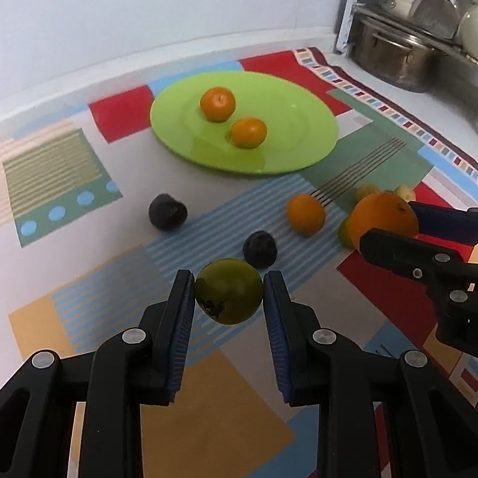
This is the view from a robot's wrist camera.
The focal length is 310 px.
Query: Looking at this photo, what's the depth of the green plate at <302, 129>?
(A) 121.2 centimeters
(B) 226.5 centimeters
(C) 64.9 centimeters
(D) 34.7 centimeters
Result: (D)
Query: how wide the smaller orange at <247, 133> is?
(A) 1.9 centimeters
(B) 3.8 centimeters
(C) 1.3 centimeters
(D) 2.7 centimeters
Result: (B)
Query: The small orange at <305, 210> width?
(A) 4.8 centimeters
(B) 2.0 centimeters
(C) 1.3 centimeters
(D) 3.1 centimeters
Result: (D)
